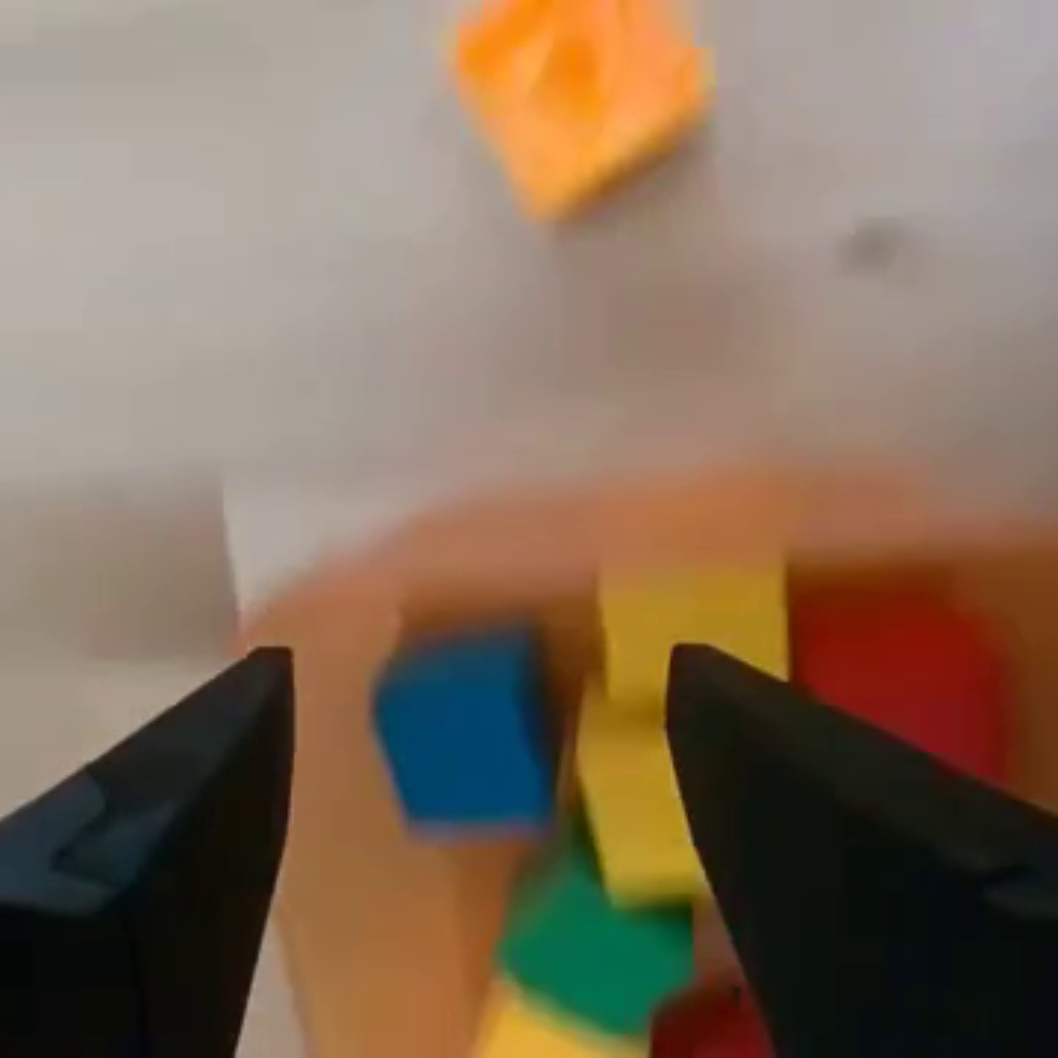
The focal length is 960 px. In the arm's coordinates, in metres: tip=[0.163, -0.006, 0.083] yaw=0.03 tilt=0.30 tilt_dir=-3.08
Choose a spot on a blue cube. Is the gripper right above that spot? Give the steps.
Blue cube: at (462, 730)
Where the gripper would land: (603, 468)
Offset right in the picture ≈ -0.018 m
Offset up in the picture ≈ -0.040 m
Picture right, in the arm's axes = (cos(yaw), sin(yaw)) = (cos(0.03), sin(0.03)) = (1.000, 0.030)
Picture up, in the arm's axes = (-sin(yaw), cos(yaw)) = (-0.030, 1.000)
Move = offset right × picture right + offset up × picture up = -0.018 × (1.000, 0.030) + (-0.040) × (-0.030, 1.000) = (-0.017, -0.041) m
Goal = tip + move = (0.163, -0.006) + (-0.017, -0.041) = (0.146, -0.047) m
Distance to move = √((-0.017)² + (-0.041)²) = 0.044 m
Lined up (within 0.02 m)? 0.044 ≥ 0.02, so no
